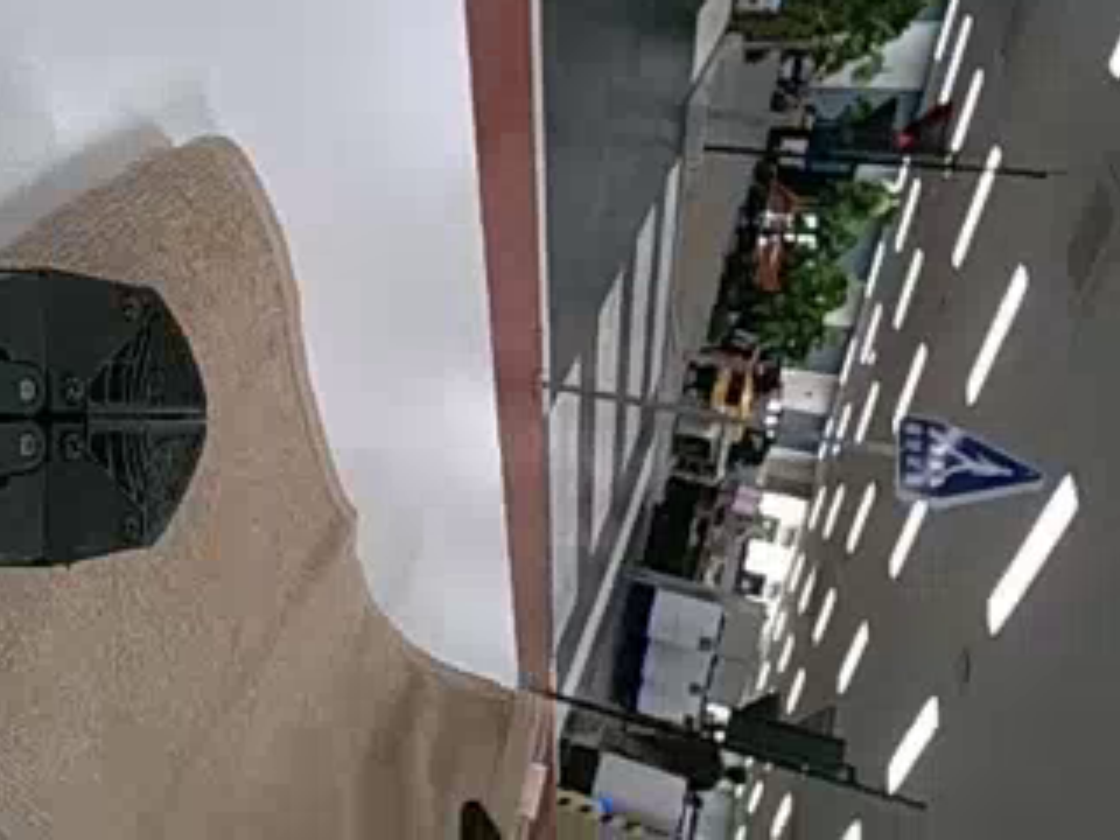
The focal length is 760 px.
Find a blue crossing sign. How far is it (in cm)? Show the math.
Pixel: (957, 470)
Opposite edges: (897, 462), (1027, 462)
Span in the image = 1027 - 897 = 130 px
Actual span: about 49.2 cm
Distance from the camera = focal length * actual span / span in the image = 760 * 49.2 / 130 = 287.6 cm
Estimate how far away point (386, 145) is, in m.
0.36
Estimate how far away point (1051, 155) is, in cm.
560.4
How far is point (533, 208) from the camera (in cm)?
324.2
